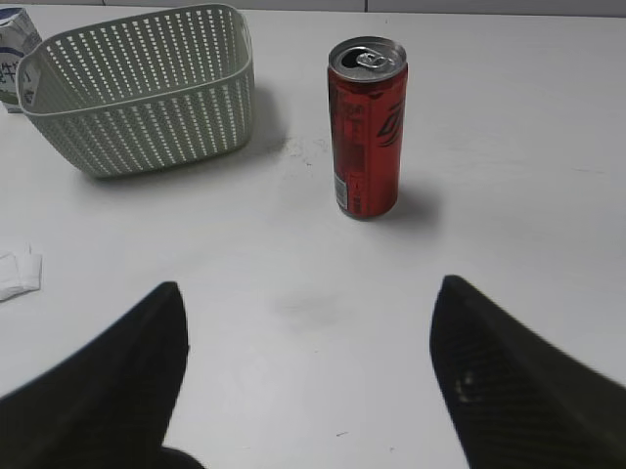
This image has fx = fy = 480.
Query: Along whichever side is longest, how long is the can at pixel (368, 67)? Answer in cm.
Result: 14.1
